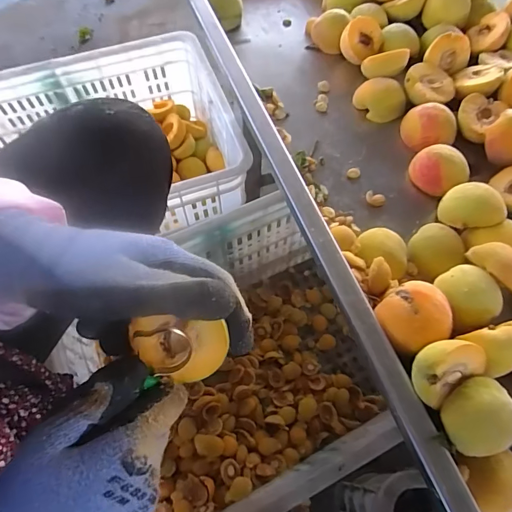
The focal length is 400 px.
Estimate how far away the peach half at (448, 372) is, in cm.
29.4
